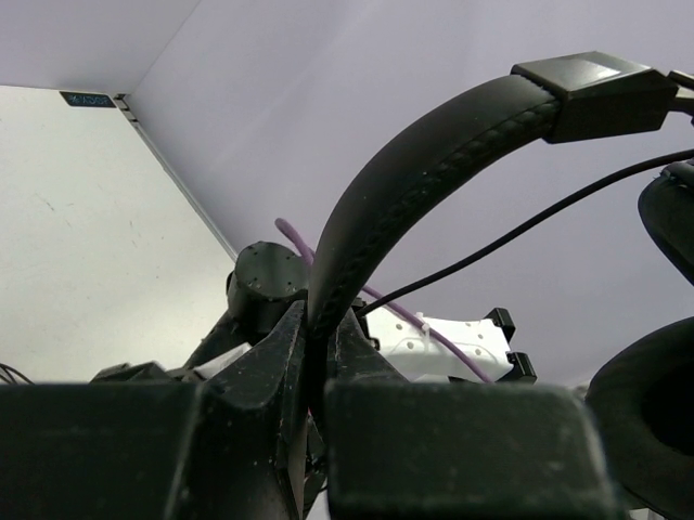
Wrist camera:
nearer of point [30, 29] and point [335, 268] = point [335, 268]
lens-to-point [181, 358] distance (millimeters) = 675
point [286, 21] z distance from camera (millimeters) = 783
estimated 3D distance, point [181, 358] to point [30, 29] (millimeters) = 554
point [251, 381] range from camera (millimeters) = 79
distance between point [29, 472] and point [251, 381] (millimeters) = 49
